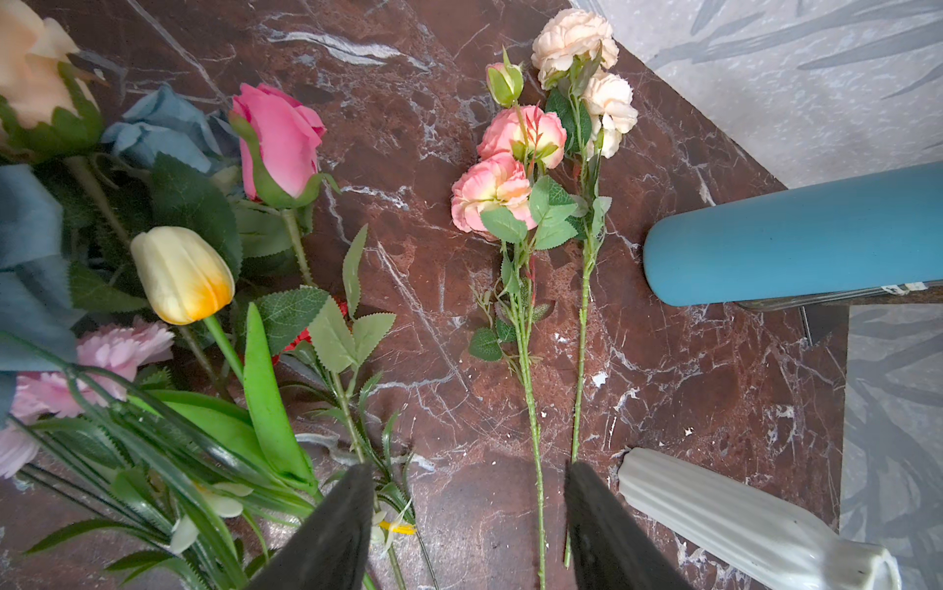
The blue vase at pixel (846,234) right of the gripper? Yes.
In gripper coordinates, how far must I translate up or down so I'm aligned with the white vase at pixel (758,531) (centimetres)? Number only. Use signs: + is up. -16.8
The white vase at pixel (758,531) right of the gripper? Yes.
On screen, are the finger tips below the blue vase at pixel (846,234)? Yes.
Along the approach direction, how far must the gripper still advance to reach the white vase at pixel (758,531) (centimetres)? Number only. 8.0
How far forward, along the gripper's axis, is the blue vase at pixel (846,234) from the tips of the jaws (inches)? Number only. 6.7
